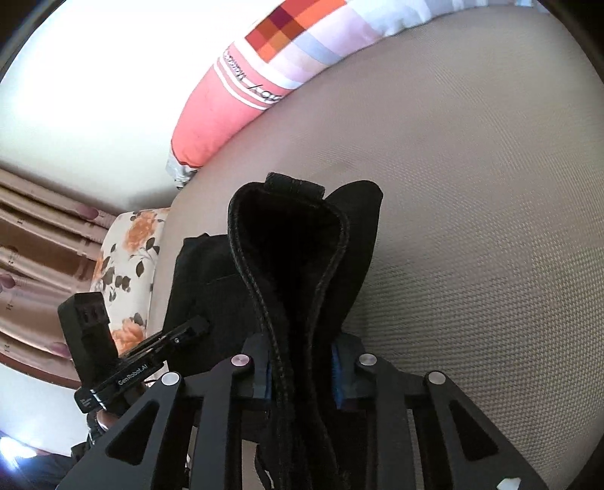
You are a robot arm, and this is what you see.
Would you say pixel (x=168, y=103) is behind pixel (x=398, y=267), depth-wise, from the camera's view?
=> yes
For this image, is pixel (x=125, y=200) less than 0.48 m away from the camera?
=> no
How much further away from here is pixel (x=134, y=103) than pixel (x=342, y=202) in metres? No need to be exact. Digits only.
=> 0.28
